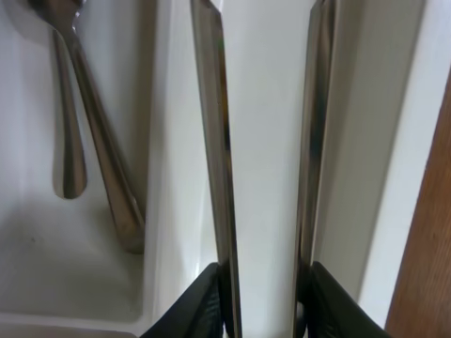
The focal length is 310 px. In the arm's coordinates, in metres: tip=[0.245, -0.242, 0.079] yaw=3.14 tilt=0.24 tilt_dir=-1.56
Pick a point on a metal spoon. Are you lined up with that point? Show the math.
Metal spoon: at (73, 172)
Spot straight below the gripper: (266, 197)
Offset right in the image ~ -0.111 m
Offset up in the image ~ 0.014 m
Image right, in the arm's axes = (cos(yaw), sin(yaw)) = (cos(3.14), sin(3.14)) = (-1.000, 0.002)
Image up, in the arm's axes = (-sin(yaw), cos(yaw)) = (-0.002, -1.000)
Move = offset right * image right + offset up * image up = -0.111 * (-1.000, 0.002) + 0.014 * (-0.002, -1.000) = (0.111, -0.014) m
Target = tip + move = (0.245, -0.242) + (0.111, -0.014) = (0.356, -0.256) m
Length of the move = sqrt(0.111**2 + (-0.014)**2) = 0.112 m
Lined up (within 0.02 m)? 0.112 >= 0.02, so no
